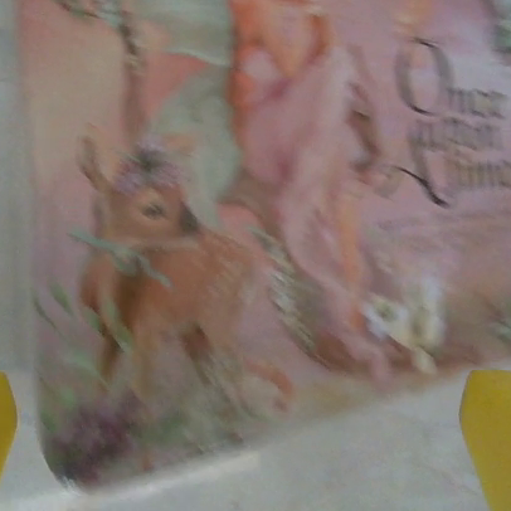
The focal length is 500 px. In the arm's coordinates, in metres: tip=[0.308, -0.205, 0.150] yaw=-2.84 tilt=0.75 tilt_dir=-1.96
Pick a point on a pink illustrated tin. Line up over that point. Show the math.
Pink illustrated tin: at (316, 159)
Spot straight below the gripper: (161, 363)
Gap right in the picture ≈ 0.048 m
Gap up in the picture ≈ 0.056 m
Picture right, in the arm's axes = (cos(yaw), sin(yaw)) = (cos(-2.84), sin(-2.84)) = (-0.955, -0.297)
Picture up, in the arm's axes = (-sin(yaw), cos(yaw)) = (0.297, -0.955)
Move = gap right * picture right + gap up * picture up = 0.048 * (-0.955, -0.297) + 0.056 * (0.297, -0.955) = (-0.029, -0.068) m
Target = tip + move = (0.308, -0.205) + (-0.029, -0.068) = (0.279, -0.273) m
Distance to move = sqrt((-0.029)^2 + (-0.068)^2) = 0.074 m
Already lined up (within 0.02 m)? 0.074 >= 0.02, so no
